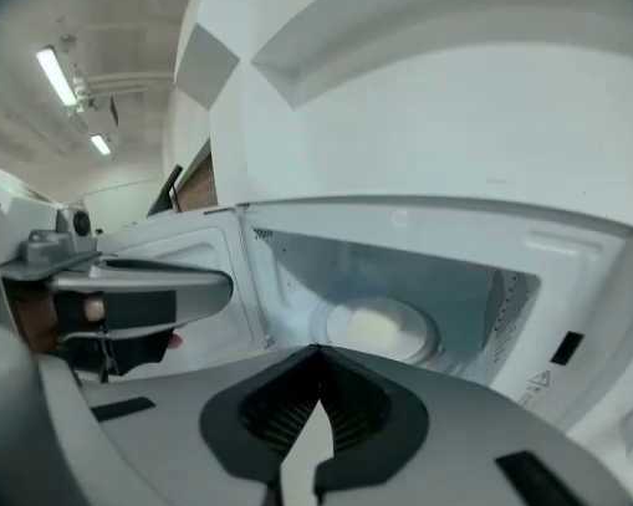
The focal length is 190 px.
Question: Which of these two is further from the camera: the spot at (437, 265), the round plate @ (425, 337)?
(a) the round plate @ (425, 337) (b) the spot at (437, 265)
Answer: (b) the spot at (437, 265)

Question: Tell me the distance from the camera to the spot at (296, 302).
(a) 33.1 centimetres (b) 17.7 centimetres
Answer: (a) 33.1 centimetres

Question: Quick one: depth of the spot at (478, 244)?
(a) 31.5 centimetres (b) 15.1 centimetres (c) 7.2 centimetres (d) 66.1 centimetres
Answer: (c) 7.2 centimetres

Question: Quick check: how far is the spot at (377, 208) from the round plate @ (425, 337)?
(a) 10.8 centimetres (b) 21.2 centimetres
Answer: (b) 21.2 centimetres

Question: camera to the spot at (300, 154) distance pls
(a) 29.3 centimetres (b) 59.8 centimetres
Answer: (b) 59.8 centimetres

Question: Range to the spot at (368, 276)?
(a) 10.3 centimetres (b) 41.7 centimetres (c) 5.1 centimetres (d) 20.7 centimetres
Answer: (b) 41.7 centimetres

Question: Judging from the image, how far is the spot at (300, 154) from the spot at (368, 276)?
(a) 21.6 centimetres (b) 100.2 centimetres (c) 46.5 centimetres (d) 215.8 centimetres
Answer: (c) 46.5 centimetres

